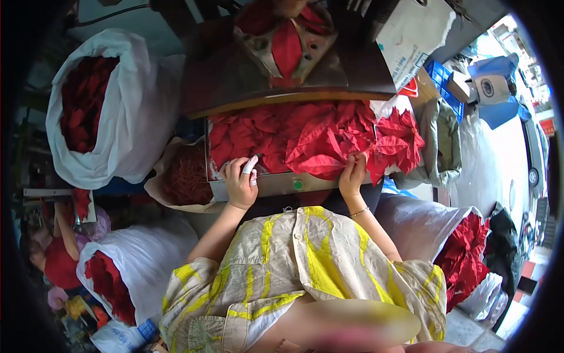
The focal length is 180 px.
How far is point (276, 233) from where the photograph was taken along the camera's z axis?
0.959 feet

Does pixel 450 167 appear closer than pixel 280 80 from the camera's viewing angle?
No

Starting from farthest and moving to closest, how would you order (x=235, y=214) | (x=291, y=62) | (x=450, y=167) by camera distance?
1. (x=450, y=167)
2. (x=235, y=214)
3. (x=291, y=62)

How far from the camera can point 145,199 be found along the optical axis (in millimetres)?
982

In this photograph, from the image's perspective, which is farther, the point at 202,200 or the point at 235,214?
the point at 202,200

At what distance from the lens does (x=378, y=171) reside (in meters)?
0.40

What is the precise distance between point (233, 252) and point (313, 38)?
0.39 meters

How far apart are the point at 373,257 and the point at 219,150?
0.44 meters

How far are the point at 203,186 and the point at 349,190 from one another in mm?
506

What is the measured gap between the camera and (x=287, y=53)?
0.24 meters

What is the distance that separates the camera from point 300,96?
346 millimetres

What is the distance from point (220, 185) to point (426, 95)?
978mm

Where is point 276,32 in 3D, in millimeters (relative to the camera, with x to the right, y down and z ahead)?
(-16, -233, 223)

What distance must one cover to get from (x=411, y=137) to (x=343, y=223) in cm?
37.7

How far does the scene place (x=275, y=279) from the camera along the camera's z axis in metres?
0.21

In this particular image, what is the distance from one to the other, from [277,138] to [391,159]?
0.37 meters

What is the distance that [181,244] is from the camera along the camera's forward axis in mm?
830

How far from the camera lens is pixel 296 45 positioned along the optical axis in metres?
0.24

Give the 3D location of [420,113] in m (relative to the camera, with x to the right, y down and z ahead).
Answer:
(0.528, -0.248, 0.530)

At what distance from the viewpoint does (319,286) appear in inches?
7.49

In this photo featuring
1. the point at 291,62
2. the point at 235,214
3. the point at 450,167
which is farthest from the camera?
the point at 450,167

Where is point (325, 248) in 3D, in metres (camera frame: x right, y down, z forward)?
(0.060, 0.109, 0.255)
